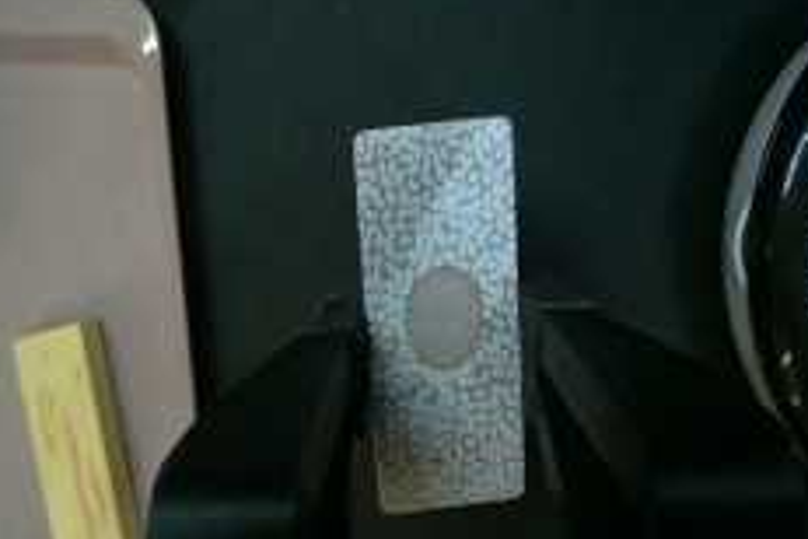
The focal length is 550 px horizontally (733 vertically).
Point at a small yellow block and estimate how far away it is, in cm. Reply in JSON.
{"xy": [64, 386], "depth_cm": 18.7}
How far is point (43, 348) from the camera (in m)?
0.19
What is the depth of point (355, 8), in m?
0.18
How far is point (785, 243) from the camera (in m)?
0.15
